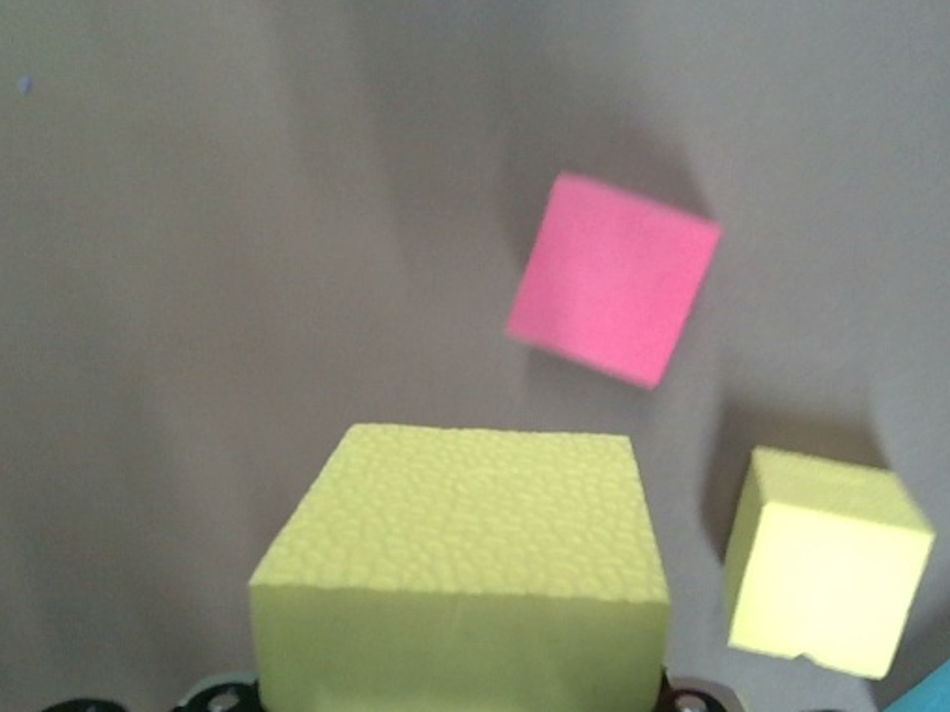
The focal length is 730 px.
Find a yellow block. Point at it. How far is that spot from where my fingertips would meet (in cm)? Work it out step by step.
Where the fingertips would meet: pixel (478, 659), depth ≈ 16.4 cm
Yellow block: pixel (462, 591), depth ≈ 10.4 cm
Ahead = object depth - fingertip depth = 10.4 - 16.4 = -6.0 cm
Right of the fingertips ≈ 0.2 cm
Down from the fingertips ≈ -3.3 cm
Total distance = √(ahead² + right² + down²) = √((-6.0)² + 0.2² + (-3.3)²) = 6.9 cm
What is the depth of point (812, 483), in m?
0.285
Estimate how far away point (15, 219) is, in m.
0.367
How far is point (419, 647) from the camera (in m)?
0.105
